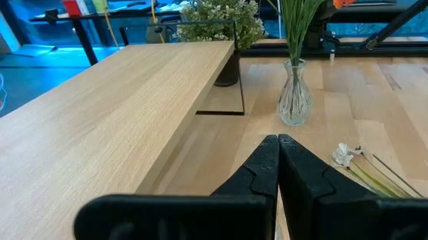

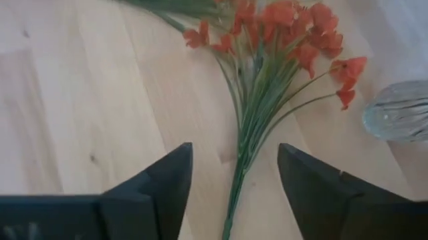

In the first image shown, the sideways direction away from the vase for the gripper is left.
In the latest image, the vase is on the right.
